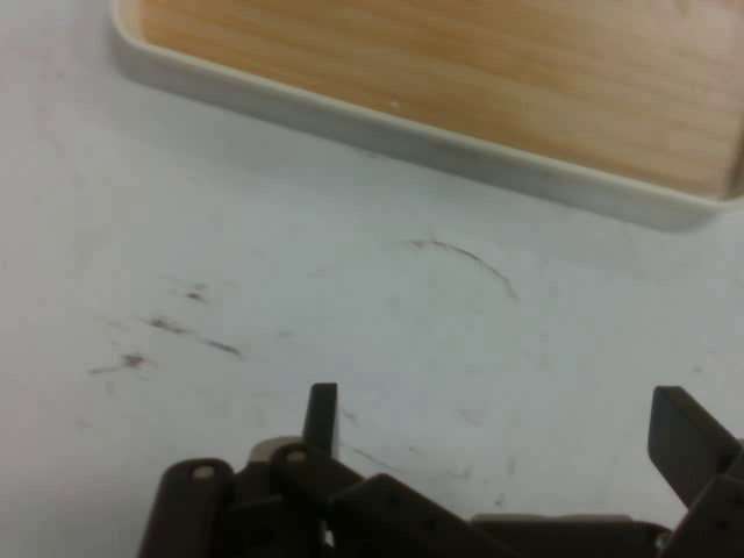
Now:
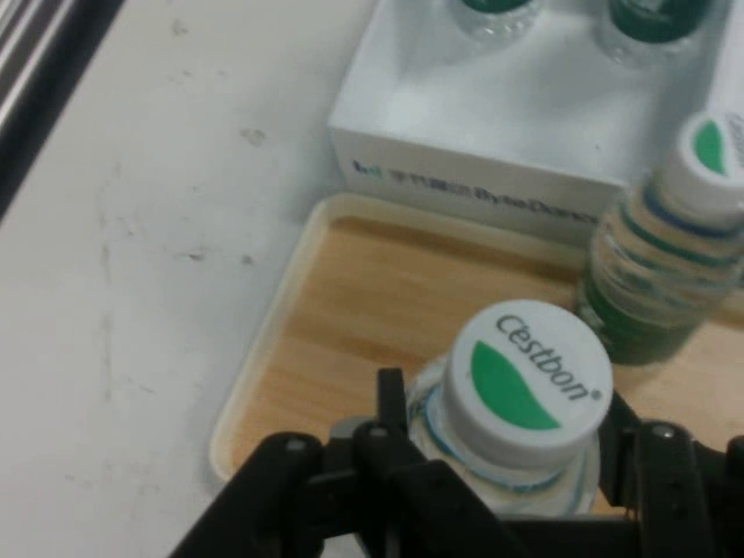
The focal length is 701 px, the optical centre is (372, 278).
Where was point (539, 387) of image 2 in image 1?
out of view
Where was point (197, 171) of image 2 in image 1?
out of view
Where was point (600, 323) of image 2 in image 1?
out of view
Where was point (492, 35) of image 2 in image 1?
out of view
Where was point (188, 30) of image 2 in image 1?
out of view
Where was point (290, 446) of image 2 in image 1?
on the gripper
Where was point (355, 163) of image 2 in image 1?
out of view
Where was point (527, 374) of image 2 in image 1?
out of view
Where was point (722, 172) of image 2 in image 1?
out of view
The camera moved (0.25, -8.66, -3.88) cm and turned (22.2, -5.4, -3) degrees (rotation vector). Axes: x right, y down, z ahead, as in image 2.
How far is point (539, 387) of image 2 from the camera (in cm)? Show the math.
Match in image 1: out of view, so can't triangulate
Depth by eye ≈ 14.3 cm
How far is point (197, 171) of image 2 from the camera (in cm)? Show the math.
Match in image 1: out of view, so can't triangulate
Depth by eye ≈ 49.9 cm
